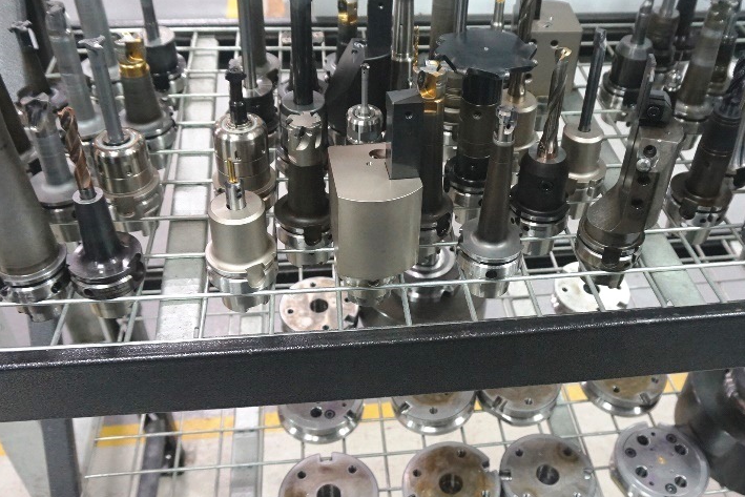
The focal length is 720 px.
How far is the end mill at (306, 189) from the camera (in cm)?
70.0
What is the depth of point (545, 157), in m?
0.680
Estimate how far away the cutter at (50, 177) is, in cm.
69.3
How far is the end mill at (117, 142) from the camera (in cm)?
70.4
